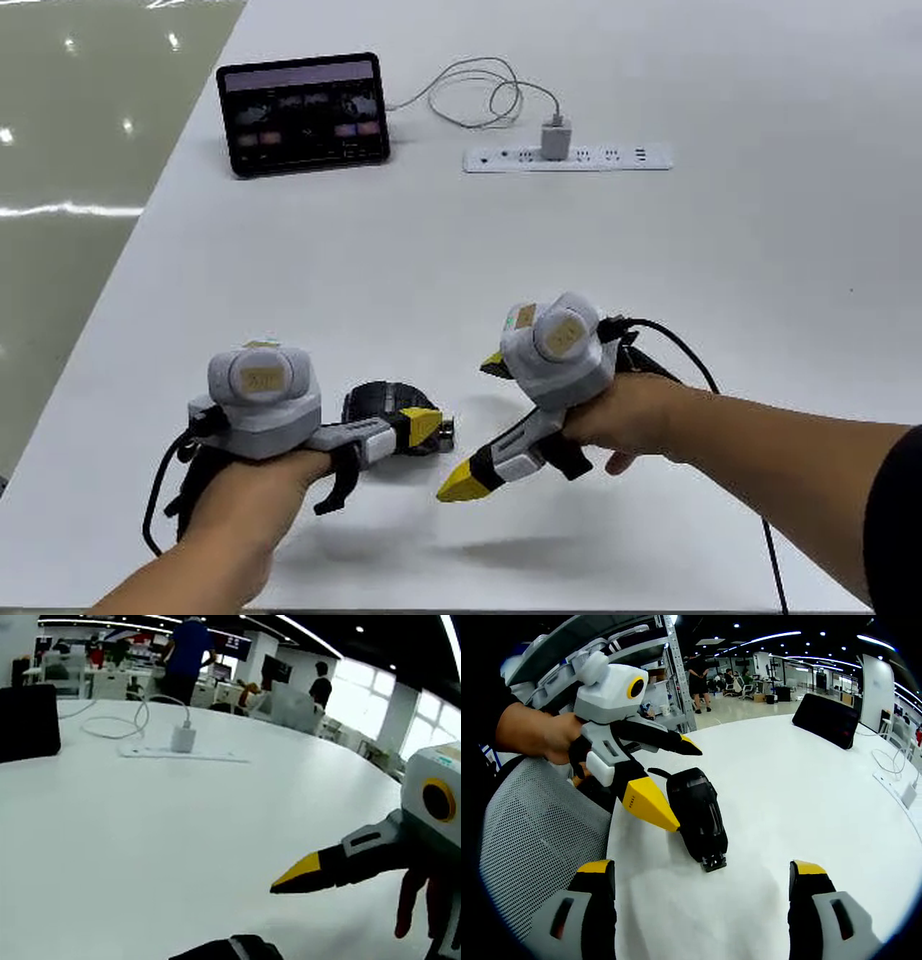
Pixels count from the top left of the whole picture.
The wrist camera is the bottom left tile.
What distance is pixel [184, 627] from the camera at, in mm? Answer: Approximately 2800 mm.
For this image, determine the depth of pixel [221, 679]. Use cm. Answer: Approximately 408.4 cm.
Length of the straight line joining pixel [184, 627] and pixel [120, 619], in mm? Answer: Approximately 3869 mm.
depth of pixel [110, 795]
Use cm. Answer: Approximately 33.0 cm.
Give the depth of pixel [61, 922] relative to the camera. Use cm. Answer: Approximately 15.2 cm.
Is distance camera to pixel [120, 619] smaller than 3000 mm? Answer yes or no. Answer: No.
